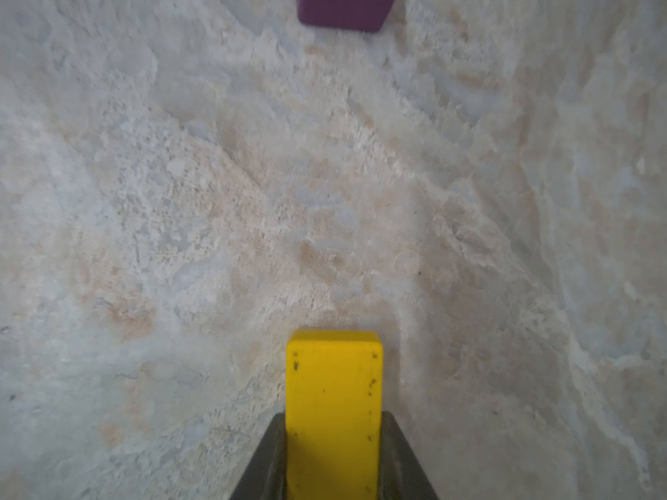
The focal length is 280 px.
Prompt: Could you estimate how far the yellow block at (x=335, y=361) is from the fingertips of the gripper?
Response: The yellow block at (x=335, y=361) is 0.028 m away.

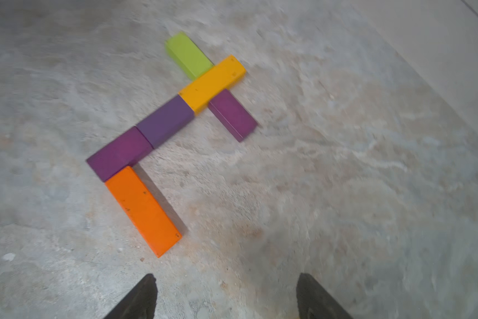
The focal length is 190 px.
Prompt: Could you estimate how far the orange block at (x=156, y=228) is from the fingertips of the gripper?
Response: The orange block at (x=156, y=228) is 0.118 m away.

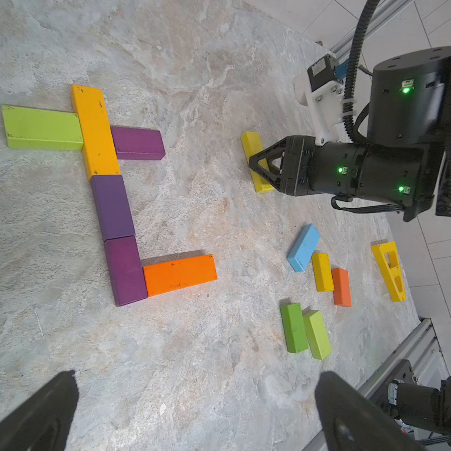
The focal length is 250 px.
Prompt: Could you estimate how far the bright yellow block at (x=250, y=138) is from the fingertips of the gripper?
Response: The bright yellow block at (x=250, y=138) is 0.349 m away.

